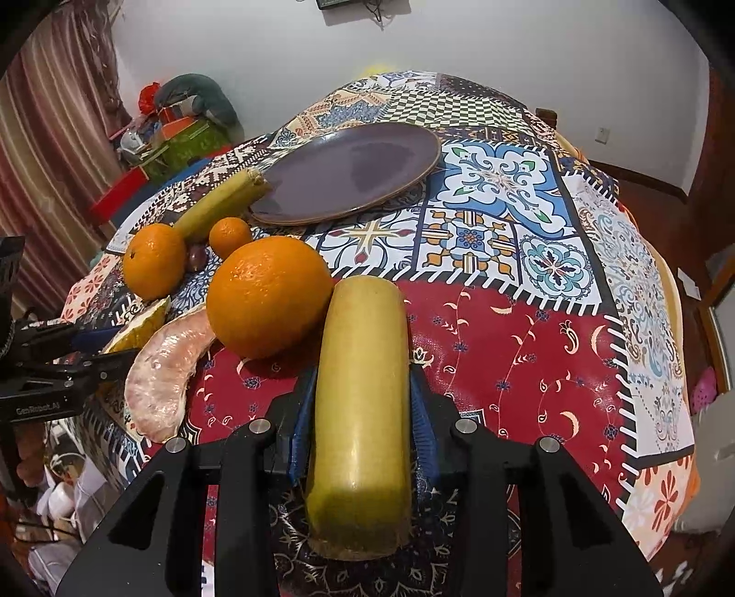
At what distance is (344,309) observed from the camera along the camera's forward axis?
0.384 feet

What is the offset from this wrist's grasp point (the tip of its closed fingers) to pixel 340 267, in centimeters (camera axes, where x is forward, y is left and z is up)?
(4.4, 1.3, 5.9)

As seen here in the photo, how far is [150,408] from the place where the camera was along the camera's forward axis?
11.2 centimetres

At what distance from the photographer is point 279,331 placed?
4.72 inches

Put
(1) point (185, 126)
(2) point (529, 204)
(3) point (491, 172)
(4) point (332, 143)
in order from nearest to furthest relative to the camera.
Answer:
(2) point (529, 204) → (3) point (491, 172) → (4) point (332, 143) → (1) point (185, 126)

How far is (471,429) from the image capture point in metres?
0.073

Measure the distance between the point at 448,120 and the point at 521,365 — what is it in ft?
1.332

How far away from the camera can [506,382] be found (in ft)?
0.376

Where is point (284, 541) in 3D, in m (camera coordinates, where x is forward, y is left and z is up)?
(0.079, 0.029, -0.091)

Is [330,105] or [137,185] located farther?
[137,185]

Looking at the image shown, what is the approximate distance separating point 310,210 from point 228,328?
0.455 feet

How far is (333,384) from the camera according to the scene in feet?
0.316

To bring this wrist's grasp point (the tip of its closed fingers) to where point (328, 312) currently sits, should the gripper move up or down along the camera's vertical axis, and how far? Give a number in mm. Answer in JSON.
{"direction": "up", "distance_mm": 33}

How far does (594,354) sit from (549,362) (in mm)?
35

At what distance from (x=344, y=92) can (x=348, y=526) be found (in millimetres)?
649

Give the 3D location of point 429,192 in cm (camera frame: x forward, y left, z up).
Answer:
(21.1, -5.7, 9.0)

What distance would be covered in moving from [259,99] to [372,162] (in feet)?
5.105

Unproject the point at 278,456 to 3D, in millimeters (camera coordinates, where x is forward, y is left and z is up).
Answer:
(68, 22, -42)

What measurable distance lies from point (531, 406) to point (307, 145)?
343 millimetres

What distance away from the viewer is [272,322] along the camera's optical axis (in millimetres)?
116

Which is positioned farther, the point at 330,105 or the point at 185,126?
the point at 185,126

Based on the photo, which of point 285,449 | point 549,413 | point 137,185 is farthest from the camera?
point 137,185

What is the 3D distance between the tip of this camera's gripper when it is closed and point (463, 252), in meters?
0.098

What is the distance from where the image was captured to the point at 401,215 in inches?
7.70

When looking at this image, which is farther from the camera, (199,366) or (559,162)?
(559,162)

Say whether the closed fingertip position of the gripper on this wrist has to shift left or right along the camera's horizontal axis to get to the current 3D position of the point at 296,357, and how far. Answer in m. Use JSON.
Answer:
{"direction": "left", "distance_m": 0.032}

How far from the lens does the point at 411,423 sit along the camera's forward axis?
0.309 feet
